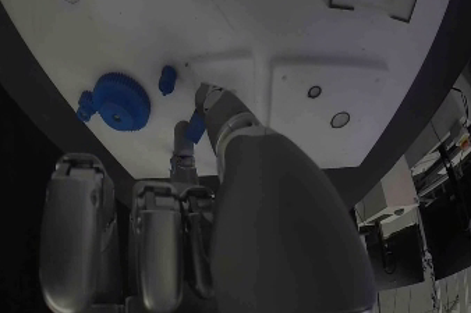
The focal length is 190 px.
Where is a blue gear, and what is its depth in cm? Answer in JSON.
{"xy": [114, 100], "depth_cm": 15.5}
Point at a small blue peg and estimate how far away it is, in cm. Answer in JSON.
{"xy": [169, 78], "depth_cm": 14.6}
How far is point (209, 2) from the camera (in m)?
0.11
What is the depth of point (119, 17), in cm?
11.2
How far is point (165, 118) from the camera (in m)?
0.20
